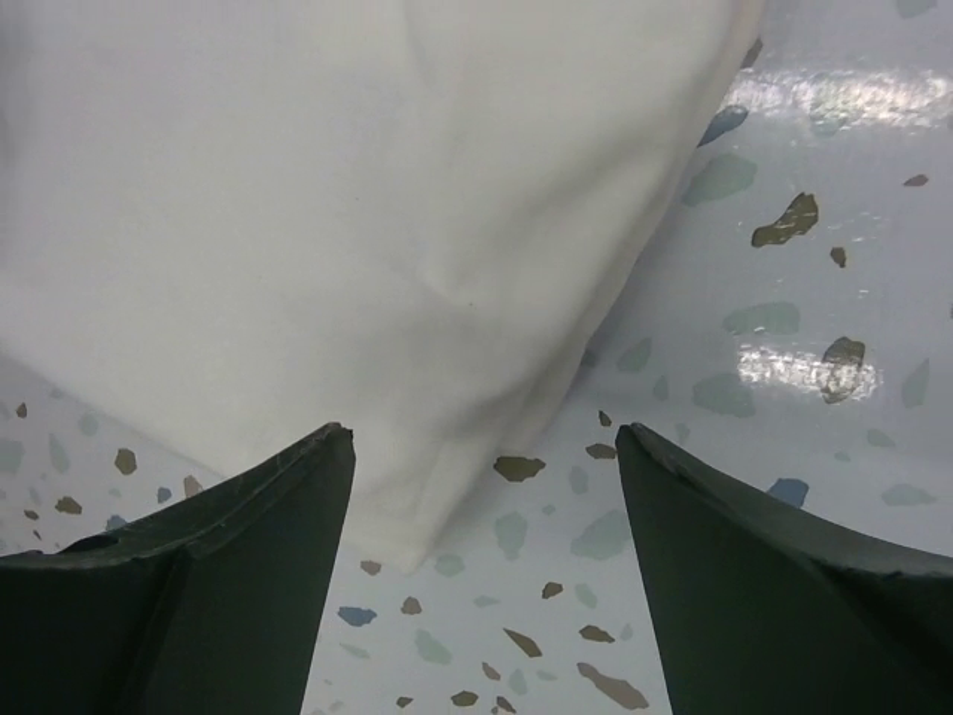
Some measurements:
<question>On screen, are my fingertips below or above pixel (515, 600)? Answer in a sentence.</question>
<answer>The fingertips appear above pixel (515, 600) in the image.</answer>
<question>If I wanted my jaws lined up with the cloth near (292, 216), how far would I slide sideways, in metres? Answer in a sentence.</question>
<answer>The left/right gap between the gripper fingers and the cloth near (292, 216) measures 0.065 m to the left.</answer>
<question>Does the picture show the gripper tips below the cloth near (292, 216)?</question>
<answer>Yes.</answer>
